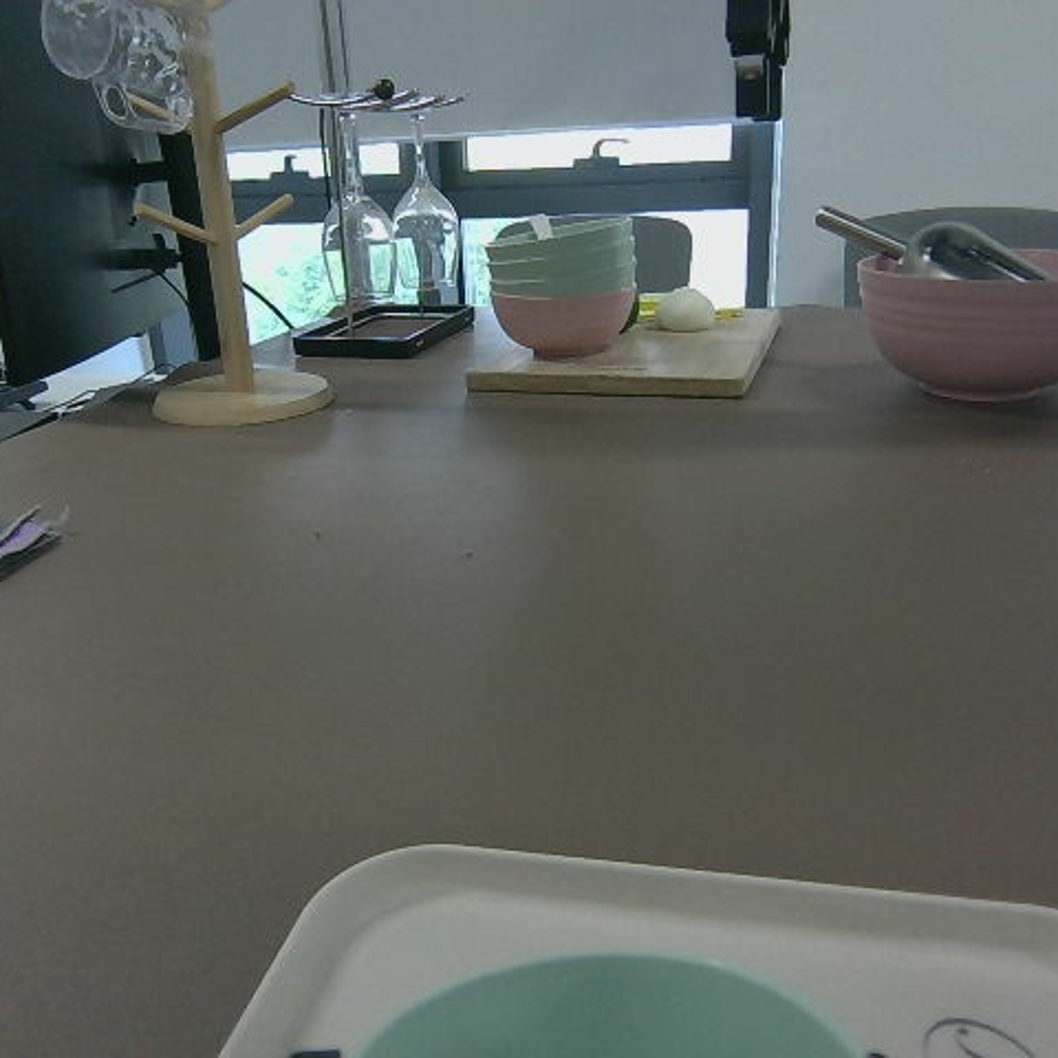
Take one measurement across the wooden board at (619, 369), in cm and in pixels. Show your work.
Actual size: about 26.4 cm
Edges: (472, 391), (766, 349)
Apparent size = sqrt((766 - 472)^2 + (391 - 349)^2) = 297 px
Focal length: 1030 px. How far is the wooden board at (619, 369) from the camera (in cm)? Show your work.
Distance = focal length * actual size / apparent size = 1030 * 26.4 / 297 = 91.6 cm
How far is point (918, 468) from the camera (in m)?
0.63
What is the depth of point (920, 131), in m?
1.90
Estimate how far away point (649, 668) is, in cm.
41.3
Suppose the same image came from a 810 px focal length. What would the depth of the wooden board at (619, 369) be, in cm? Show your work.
Distance = focal length * actual size / apparent size = 810 * 26.4 / 297 = 72.0 cm
